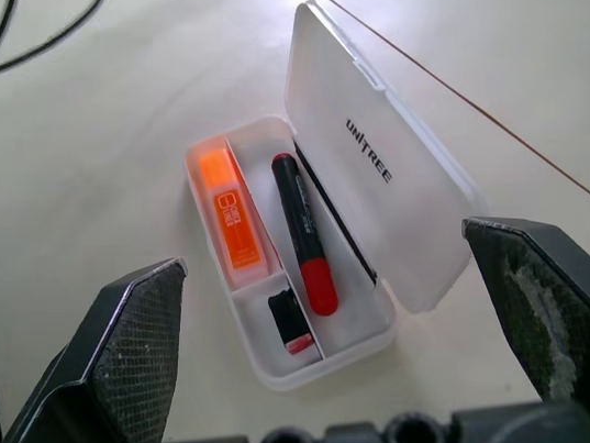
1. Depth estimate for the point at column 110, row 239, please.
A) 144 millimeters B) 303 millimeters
B)
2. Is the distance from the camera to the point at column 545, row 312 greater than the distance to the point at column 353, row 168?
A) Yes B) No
B)
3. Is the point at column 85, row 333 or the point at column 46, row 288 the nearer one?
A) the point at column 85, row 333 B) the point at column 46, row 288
A)
